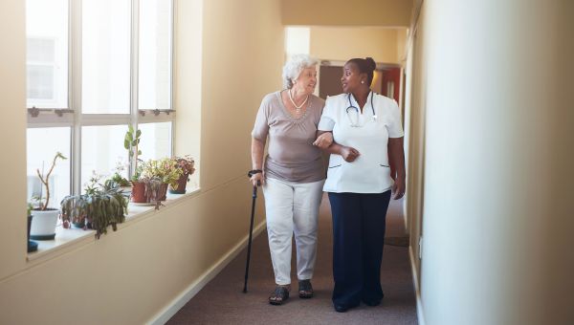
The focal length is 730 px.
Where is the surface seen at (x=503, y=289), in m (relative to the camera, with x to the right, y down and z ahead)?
(0.58, 0.34, 1.96)

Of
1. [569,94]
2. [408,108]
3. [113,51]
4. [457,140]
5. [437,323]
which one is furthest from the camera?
[408,108]

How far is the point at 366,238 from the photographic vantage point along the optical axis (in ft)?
14.8

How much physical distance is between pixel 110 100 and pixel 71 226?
2.97 ft

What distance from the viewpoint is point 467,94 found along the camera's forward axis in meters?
2.32

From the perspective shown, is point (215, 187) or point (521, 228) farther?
point (215, 187)

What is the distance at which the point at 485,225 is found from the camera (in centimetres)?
207

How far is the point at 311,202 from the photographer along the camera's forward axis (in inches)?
185

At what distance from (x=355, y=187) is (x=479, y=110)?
2252 mm

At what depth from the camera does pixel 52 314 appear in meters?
2.72

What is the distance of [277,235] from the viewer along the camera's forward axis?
4684mm

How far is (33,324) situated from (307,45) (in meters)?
11.0

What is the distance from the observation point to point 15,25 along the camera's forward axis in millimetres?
2430

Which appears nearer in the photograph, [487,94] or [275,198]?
[487,94]

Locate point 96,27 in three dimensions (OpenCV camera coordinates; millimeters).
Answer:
(-938, -665, 3596)

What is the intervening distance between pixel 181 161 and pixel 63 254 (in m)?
1.73

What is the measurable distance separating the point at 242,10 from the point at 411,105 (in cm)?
176

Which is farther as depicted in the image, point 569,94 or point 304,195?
point 304,195

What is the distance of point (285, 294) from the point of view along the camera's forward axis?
4668mm

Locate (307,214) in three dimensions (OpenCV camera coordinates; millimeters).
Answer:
(132, 335, 4703)

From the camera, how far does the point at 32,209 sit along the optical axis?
9.34 ft

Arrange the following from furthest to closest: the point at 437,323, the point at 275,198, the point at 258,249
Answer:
1. the point at 258,249
2. the point at 275,198
3. the point at 437,323

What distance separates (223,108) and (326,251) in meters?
1.78
